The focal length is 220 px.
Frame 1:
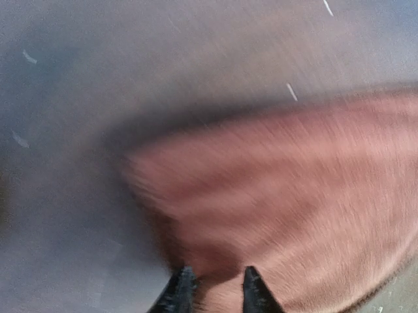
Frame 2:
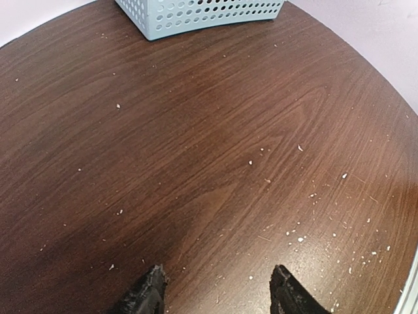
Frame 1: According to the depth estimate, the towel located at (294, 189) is 4.5 in from the camera.
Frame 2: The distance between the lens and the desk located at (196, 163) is 8.1 in.
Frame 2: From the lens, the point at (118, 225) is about 6.6 in away.
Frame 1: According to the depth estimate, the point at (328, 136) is 4.5 in from the camera.
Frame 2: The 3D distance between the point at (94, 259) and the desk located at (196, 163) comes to 5.0 in.
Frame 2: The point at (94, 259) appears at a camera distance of 6.0 in.
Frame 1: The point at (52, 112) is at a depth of 3.8 in.
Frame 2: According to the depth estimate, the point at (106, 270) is 5.9 in from the camera.
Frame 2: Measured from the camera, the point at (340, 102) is 11.6 in away.
